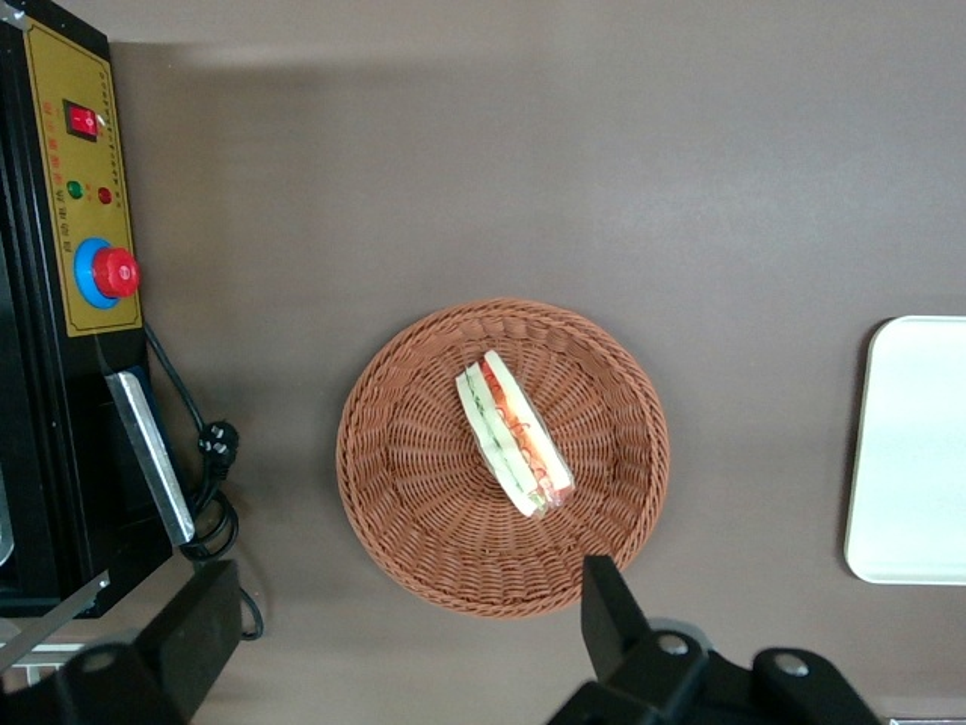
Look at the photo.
The span of the round reddish-brown wicker basket at (408,499) from edge to edge is 29 cm.
A straight line from the red stop button at (107,272) to the round reddish-brown wicker basket at (408,499) would be 32 cm long.
Straight-line distance, the sandwich at (513,435) to the cream tray at (912,453): 40 cm.
